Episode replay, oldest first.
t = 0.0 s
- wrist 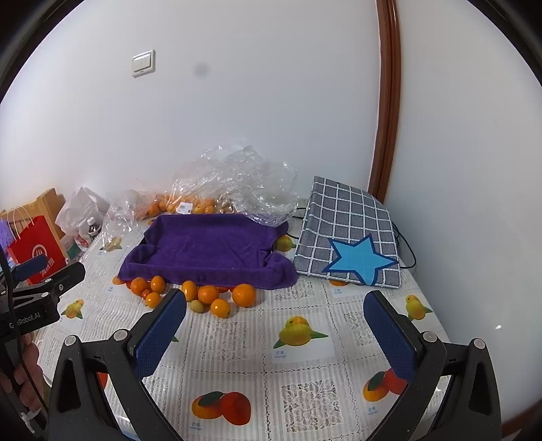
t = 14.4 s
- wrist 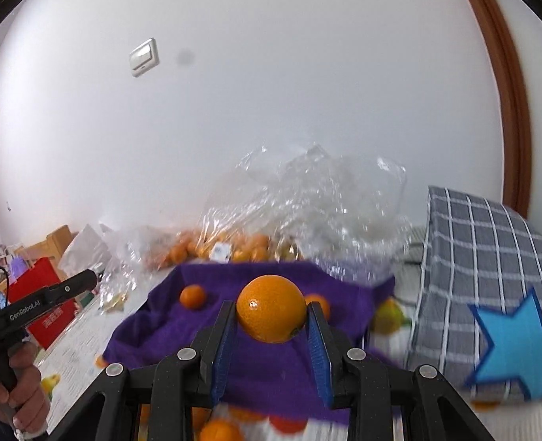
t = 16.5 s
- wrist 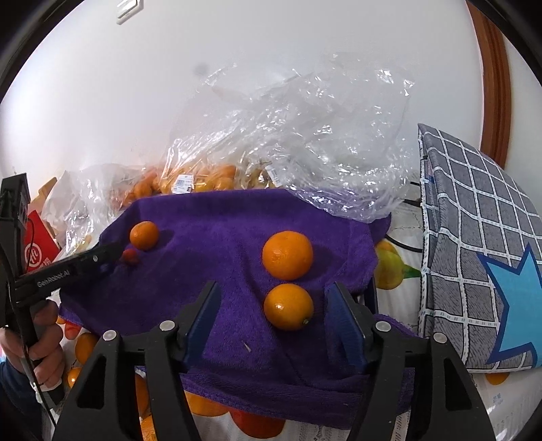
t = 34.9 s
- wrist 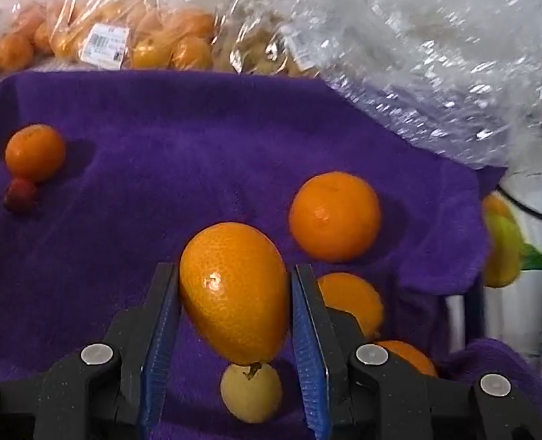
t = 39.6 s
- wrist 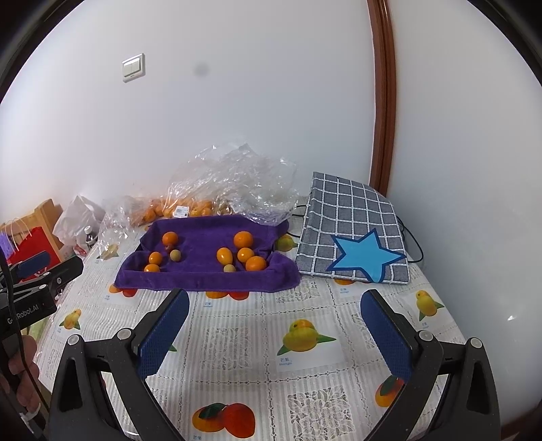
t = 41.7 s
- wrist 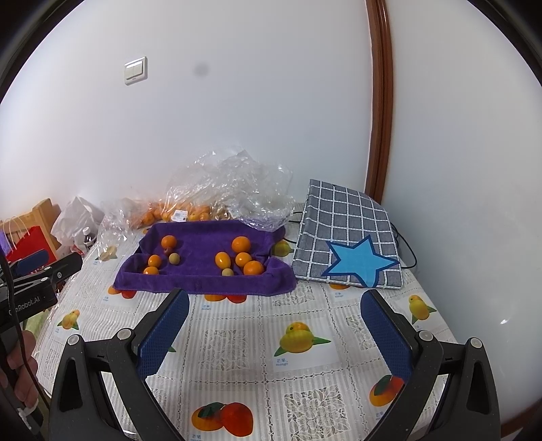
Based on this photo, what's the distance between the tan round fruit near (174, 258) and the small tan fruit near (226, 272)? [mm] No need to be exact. 137 mm or so.
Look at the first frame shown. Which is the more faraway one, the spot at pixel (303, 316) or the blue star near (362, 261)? I think the blue star near (362, 261).
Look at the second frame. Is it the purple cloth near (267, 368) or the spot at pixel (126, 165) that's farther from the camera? That's the spot at pixel (126, 165).
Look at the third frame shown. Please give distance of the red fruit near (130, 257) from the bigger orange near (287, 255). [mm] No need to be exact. I'd say 197 mm.
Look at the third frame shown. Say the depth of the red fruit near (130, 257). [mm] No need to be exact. Somewhere near 214 mm.
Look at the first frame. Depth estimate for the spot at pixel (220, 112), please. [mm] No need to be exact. Its depth is about 565 mm.
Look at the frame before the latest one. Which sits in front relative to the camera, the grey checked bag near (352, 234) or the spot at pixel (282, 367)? The closer one is the spot at pixel (282, 367).
